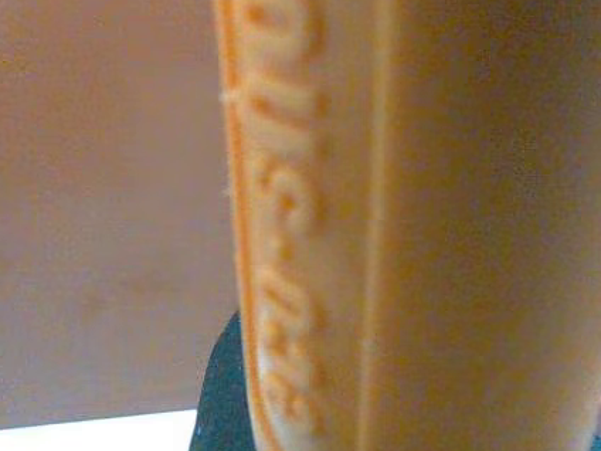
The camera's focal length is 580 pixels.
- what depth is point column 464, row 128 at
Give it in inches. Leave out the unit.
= 1.9
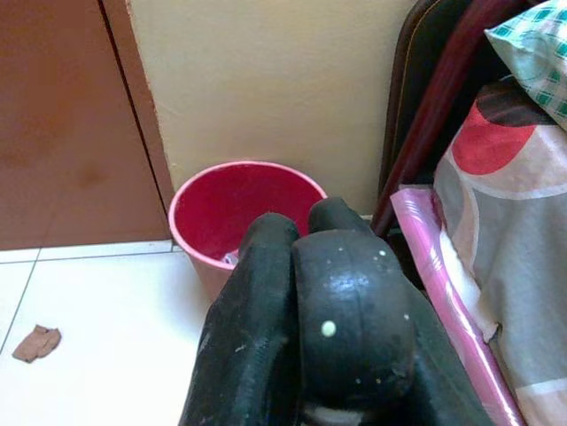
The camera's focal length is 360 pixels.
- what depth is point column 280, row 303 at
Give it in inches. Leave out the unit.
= 2.5
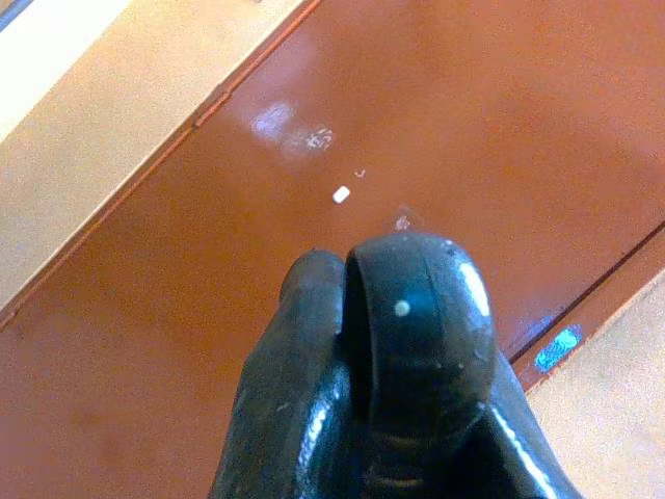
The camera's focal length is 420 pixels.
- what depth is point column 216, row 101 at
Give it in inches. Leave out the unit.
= 37.4
